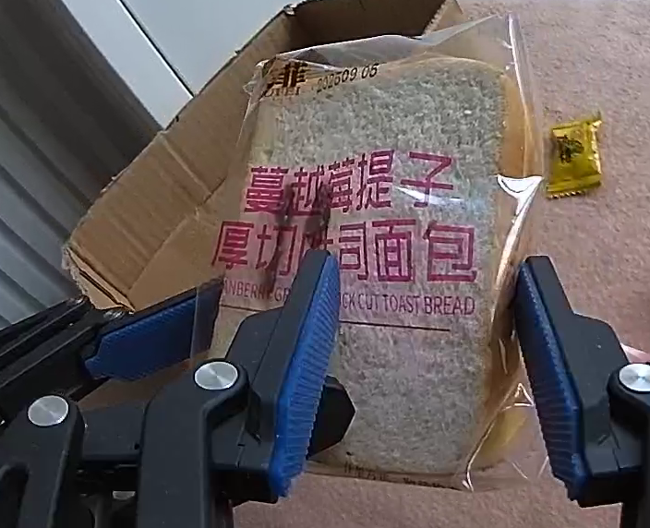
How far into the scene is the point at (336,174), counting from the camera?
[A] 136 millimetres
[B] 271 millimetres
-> A
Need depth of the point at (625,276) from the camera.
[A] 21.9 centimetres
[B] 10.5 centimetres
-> A
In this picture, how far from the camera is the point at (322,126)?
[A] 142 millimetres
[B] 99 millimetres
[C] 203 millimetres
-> A
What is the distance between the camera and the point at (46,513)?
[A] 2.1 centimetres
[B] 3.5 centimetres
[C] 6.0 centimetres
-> C
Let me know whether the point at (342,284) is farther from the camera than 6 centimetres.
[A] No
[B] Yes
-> B
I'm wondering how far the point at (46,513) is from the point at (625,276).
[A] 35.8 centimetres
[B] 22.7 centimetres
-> B
